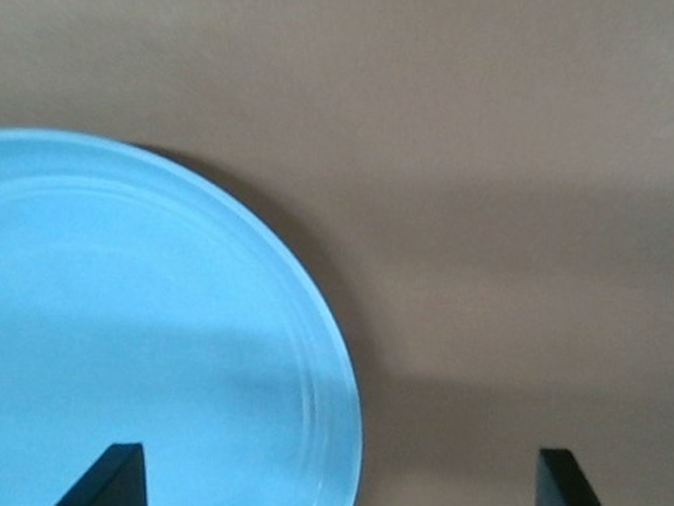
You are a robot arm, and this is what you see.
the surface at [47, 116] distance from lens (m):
0.231
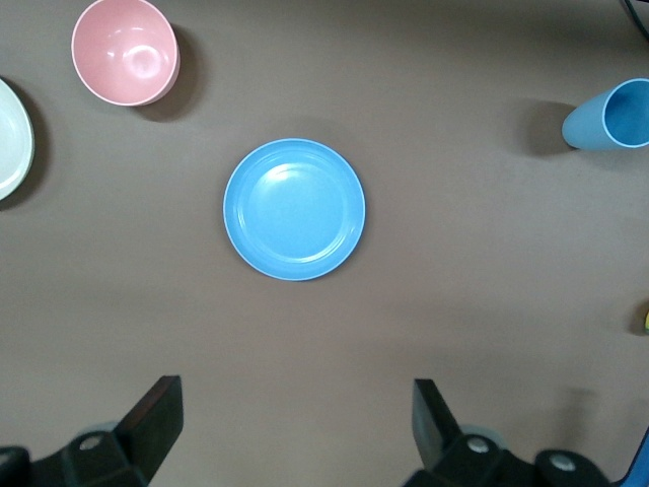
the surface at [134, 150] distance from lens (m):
0.565
